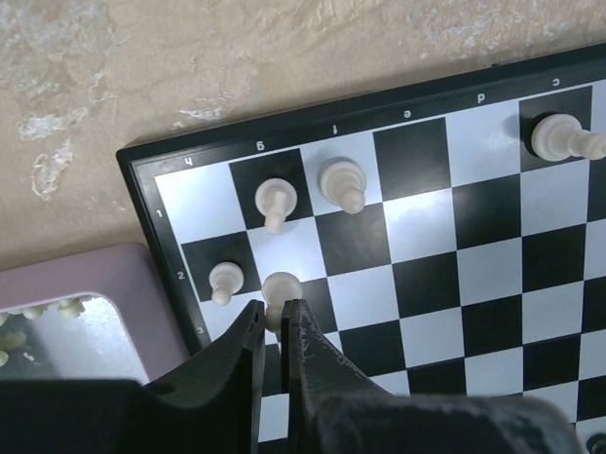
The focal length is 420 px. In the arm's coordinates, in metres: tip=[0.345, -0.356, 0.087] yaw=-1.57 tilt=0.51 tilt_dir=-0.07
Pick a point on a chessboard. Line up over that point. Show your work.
Chessboard: pixel (508, 282)
Going straight down, the gripper lands at: (282, 256)
Gap right in the image ≈ 0.112 m
Gap up in the image ≈ -0.015 m
Image right, in the arm's axes = (cos(yaw), sin(yaw)) = (cos(-1.57), sin(-1.57)) = (0.001, -1.000)
Image up, in the arm's axes = (-sin(yaw), cos(yaw)) = (1.000, 0.001)
Move = gap right × image right + gap up × image up = 0.112 × (0.001, -1.000) + (-0.015) × (1.000, 0.001) = (-0.015, -0.112) m
New position = tip + move = (0.345, -0.356) + (-0.015, -0.112) = (0.330, -0.468) m
Distance to move = √((-0.015)² + (-0.112)²) = 0.113 m
Lined up before moving (within 0.02 m)? 0.113 ≥ 0.02, so no
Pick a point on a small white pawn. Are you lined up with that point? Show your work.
Small white pawn: pixel (226, 278)
Going straight down, the gripper lands at: (282, 256)
Gap right in the image ≈ -0.025 m
Gap up in the image ≈ -0.008 m
Image right, in the arm's axes = (cos(yaw), sin(yaw)) = (cos(-1.57), sin(-1.57)) = (0.001, -1.000)
Image up, in the arm's axes = (-sin(yaw), cos(yaw)) = (1.000, 0.001)
Move = gap right × image right + gap up × image up = -0.025 × (0.001, -1.000) + (-0.008) × (1.000, 0.001) = (-0.008, 0.025) m
New position = tip + move = (0.345, -0.356) + (-0.008, 0.025) = (0.337, -0.331) m
Distance to move = √((-0.008)² + 0.025²) = 0.026 m
Lined up (within 0.02 m)? 0.026 ≥ 0.02, so no
